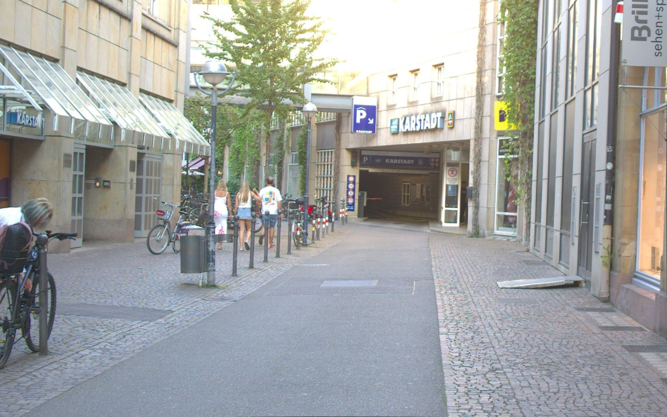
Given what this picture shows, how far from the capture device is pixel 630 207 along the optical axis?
51.8 feet

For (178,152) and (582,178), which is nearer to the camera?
(582,178)

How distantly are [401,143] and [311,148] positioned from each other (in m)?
11.5

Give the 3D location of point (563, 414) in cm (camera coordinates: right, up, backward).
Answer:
(158, -142, -808)

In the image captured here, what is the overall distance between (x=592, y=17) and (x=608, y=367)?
10768mm

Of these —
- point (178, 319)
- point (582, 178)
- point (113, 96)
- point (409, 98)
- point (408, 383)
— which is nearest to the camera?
point (408, 383)

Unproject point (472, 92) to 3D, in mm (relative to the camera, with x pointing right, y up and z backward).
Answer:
(4834, 3804, -40836)

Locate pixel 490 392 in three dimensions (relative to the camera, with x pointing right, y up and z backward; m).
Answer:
(1.19, -1.39, -8.87)

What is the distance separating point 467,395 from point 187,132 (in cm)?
2201

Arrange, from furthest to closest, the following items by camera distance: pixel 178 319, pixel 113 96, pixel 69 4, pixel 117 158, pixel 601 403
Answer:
pixel 117 158, pixel 113 96, pixel 69 4, pixel 178 319, pixel 601 403

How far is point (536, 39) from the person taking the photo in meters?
29.5

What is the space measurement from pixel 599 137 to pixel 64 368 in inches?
434

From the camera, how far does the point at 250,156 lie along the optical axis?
73414 mm

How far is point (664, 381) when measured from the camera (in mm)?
9285

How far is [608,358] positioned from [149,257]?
14.9 m

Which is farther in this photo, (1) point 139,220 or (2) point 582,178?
(1) point 139,220

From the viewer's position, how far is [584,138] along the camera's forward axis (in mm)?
19949

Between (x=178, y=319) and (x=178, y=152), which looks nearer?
(x=178, y=319)

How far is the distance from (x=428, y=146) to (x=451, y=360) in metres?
39.1

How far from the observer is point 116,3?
26.9m

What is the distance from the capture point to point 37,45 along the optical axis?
22.0 metres

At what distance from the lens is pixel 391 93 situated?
48829 mm

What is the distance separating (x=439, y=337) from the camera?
1211cm
